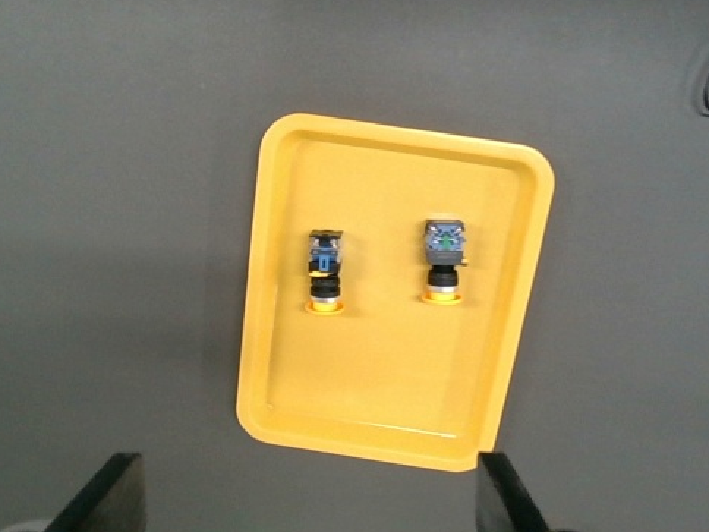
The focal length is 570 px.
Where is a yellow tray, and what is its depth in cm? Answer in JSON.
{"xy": [393, 380], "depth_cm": 59.1}
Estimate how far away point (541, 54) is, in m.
0.500
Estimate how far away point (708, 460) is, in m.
0.589
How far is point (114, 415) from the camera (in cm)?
62.9
